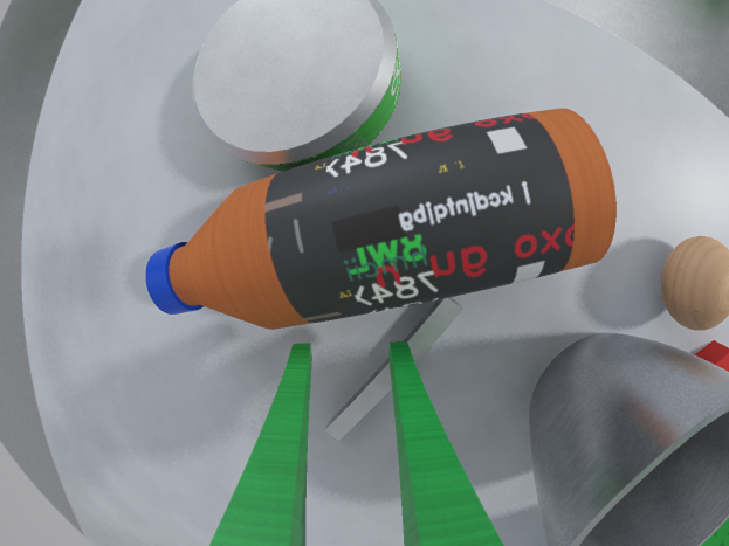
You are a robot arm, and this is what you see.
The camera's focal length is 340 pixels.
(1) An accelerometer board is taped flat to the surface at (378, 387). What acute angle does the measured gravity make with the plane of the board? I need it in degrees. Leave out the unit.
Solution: 89
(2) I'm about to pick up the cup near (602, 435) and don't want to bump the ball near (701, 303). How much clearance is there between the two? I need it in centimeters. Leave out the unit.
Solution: 1.4
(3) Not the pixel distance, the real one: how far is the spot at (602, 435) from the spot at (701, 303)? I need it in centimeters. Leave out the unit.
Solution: 7.8
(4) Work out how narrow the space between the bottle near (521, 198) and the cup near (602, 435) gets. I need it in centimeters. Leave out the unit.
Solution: 3.6
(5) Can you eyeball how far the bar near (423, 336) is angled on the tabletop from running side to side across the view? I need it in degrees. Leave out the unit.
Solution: 53
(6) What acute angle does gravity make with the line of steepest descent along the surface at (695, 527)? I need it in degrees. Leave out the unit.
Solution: 1
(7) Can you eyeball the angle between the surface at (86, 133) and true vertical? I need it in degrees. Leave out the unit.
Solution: 90
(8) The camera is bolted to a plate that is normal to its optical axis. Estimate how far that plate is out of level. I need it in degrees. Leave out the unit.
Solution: 14
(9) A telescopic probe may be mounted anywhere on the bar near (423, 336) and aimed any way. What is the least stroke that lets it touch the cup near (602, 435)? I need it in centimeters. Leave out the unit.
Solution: 5.1
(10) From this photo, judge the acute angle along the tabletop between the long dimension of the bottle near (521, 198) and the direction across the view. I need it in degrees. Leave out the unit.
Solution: 14
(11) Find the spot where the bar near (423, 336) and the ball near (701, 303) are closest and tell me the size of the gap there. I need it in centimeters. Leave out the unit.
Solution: 9.8
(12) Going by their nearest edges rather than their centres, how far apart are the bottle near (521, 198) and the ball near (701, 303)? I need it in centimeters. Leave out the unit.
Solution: 5.3
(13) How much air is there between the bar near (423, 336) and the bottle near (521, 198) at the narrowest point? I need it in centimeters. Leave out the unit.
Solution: 1.0
